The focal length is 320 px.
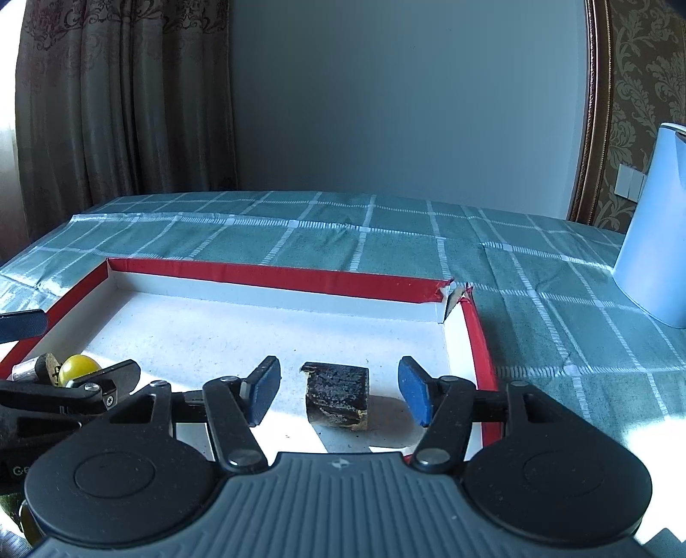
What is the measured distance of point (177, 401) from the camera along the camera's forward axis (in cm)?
8.0

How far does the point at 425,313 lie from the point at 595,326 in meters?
0.18

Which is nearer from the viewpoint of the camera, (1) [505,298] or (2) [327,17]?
(1) [505,298]

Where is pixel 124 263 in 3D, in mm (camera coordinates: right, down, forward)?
(-205, -22, 258)

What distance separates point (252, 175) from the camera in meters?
1.23

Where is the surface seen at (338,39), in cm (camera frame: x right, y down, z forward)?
(0.0, -81.2, 83.2)

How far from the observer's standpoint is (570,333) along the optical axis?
0.23 meters

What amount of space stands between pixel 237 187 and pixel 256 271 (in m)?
1.17

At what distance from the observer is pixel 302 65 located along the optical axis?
92.3 centimetres

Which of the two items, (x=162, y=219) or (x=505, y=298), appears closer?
(x=505, y=298)

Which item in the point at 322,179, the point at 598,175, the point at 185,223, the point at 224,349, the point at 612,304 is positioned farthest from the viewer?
the point at 322,179

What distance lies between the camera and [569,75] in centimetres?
58.4

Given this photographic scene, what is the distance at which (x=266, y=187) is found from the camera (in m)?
1.23

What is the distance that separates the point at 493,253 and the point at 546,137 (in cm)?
68.7

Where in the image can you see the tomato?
[77, 367]

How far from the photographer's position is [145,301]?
25.3 centimetres

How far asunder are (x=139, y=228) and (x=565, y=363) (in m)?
0.54

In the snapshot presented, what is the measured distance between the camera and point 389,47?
788 millimetres
